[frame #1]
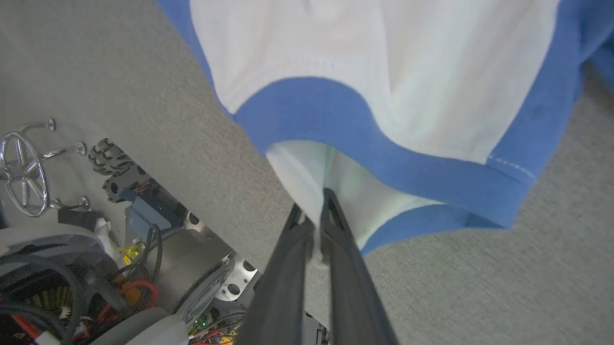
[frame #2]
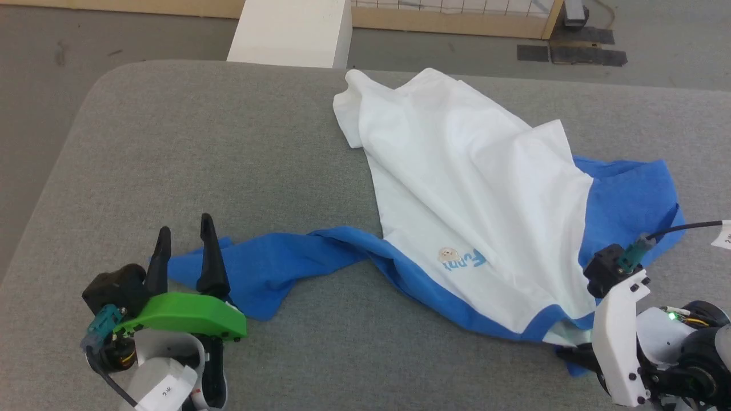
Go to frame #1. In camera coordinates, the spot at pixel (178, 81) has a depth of 148 millimeters.
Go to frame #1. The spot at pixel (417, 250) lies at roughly 124 millimeters from the camera.
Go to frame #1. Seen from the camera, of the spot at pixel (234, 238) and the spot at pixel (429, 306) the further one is the spot at pixel (234, 238).
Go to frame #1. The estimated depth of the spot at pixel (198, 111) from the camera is 150 millimeters.
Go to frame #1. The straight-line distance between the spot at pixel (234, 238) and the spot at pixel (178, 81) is 113 millimeters.
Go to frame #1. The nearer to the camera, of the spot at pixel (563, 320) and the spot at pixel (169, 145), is the spot at pixel (563, 320).
